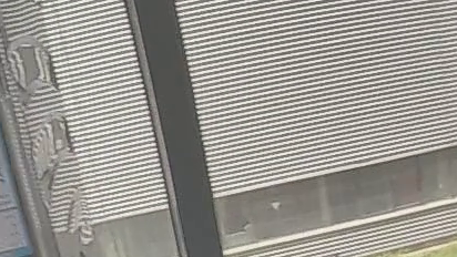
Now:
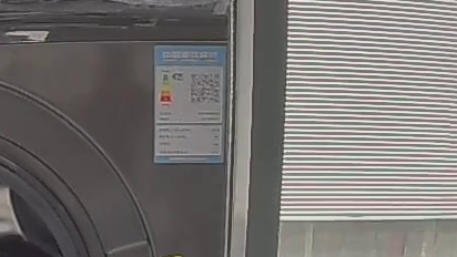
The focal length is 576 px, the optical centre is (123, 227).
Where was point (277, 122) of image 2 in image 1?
[191, 115]
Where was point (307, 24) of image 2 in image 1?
[211, 4]
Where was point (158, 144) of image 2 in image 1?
out of view
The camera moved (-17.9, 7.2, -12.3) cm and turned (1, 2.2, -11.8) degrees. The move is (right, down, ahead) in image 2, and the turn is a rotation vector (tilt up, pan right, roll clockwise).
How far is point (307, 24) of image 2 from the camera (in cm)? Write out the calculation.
In image 1: (211, 4)
Lens distortion: too large to triangulate
Depth by eye: about 108.5 cm
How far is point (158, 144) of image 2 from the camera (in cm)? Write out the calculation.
In image 1: out of view, so can't triangulate
Depth by eye: about 53.1 cm
